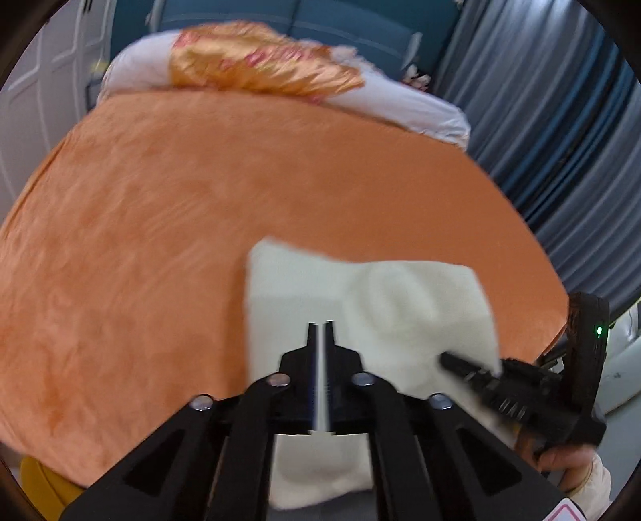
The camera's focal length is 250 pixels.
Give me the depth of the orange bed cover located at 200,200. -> 0.346 meters
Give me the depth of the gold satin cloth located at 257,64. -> 0.624 meters
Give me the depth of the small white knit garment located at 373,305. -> 0.233 meters
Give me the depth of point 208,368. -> 0.221 meters
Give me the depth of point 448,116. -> 0.927 meters
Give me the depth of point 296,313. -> 0.206 meters
